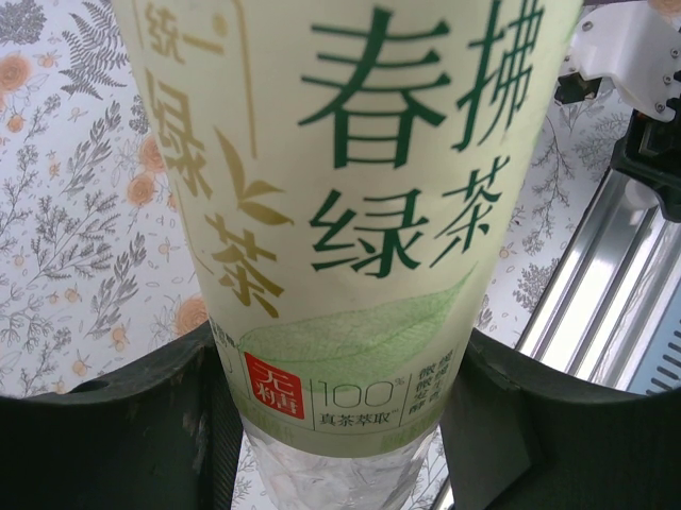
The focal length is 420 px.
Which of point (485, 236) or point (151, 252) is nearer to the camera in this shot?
point (485, 236)

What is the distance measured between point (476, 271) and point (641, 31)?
0.27 m

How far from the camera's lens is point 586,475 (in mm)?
57

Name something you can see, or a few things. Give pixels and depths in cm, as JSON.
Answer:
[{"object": "labelled bottle", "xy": [351, 213], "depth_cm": 5.3}]

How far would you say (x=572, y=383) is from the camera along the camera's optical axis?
0.08 m

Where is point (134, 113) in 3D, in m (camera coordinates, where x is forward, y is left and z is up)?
(0.418, 0.204, 0.145)

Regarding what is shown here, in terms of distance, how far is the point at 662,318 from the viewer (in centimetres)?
34.7

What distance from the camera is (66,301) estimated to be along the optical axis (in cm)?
39.6

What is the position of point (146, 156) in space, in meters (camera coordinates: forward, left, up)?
(0.410, 0.188, 0.098)

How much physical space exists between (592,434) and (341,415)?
44 millimetres

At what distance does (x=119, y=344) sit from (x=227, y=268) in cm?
37.8

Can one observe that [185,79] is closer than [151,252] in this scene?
Yes

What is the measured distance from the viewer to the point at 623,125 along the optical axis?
0.37 metres

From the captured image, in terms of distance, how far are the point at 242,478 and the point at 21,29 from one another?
0.51 meters

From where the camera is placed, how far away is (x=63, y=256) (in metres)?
0.40

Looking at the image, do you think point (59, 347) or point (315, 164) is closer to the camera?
point (315, 164)

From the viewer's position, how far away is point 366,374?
7.5 cm

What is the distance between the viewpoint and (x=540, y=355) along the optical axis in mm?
353
